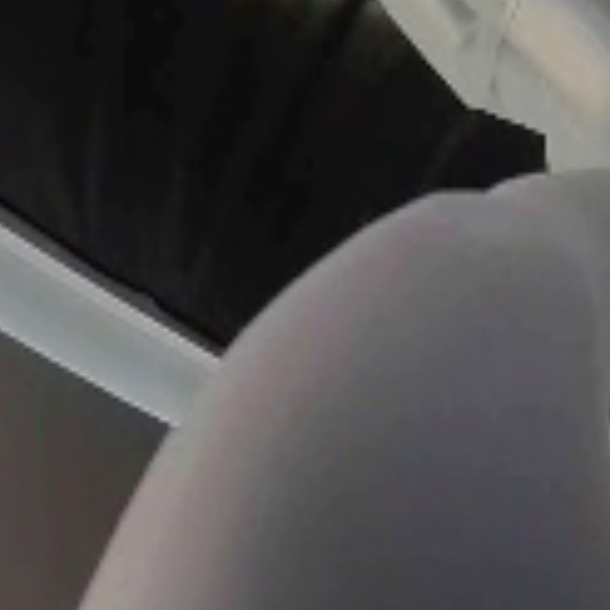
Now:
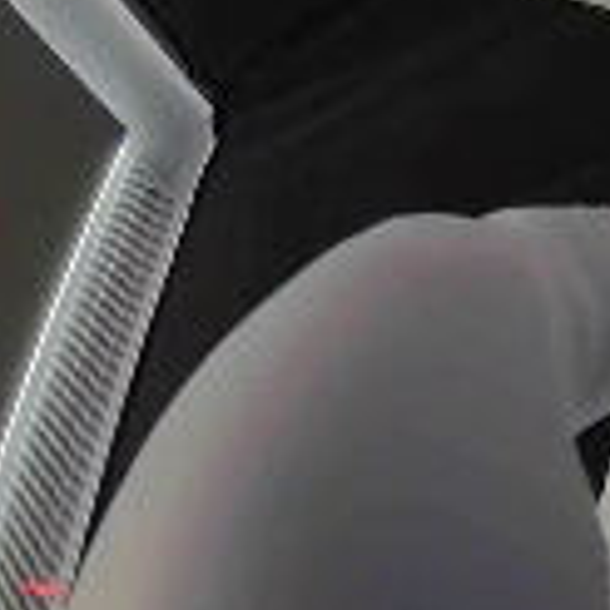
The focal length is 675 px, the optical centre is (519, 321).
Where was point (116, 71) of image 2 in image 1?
[175, 391]
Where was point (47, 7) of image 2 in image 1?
[98, 358]
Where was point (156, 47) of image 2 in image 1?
[209, 356]
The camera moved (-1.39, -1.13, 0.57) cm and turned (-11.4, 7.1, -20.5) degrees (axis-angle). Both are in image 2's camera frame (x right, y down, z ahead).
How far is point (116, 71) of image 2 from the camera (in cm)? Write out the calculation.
In image 1: (175, 391)
Lens distortion: too large to triangulate
Depth by eye ≈ 137.5 cm
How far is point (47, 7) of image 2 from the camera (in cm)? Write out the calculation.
In image 1: (98, 358)
Lens distortion: too large to triangulate
Depth by eye ≈ 120.1 cm
